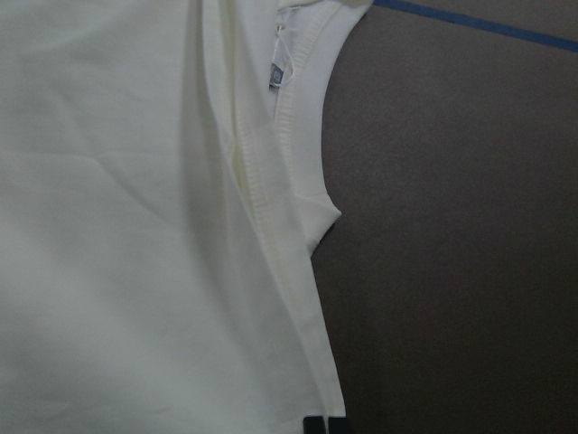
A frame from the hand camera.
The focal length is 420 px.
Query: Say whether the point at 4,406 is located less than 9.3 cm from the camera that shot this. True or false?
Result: False
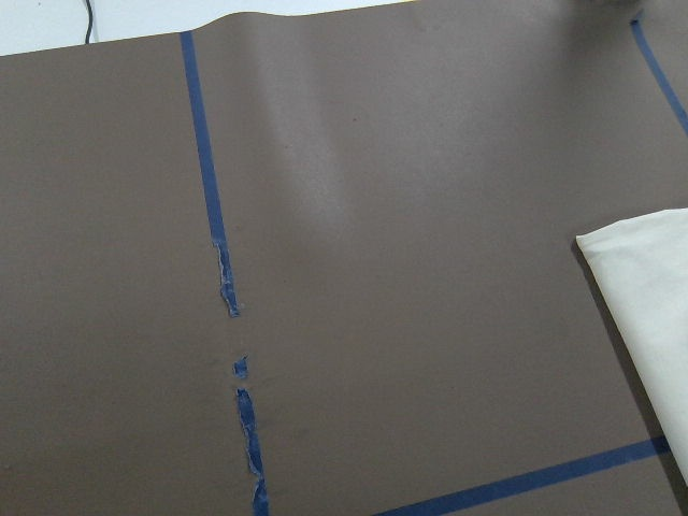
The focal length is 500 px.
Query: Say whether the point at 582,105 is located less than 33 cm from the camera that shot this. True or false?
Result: False
